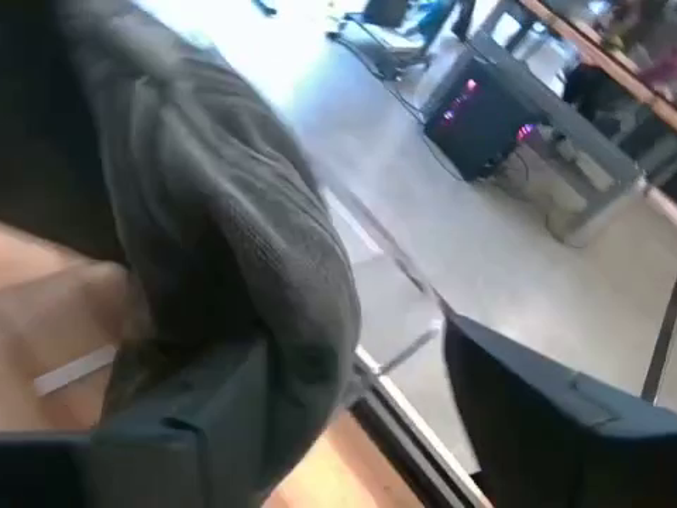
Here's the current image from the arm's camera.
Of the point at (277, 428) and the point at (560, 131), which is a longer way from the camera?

The point at (560, 131)

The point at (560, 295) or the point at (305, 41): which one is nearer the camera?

The point at (560, 295)

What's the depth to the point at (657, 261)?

10.2 ft

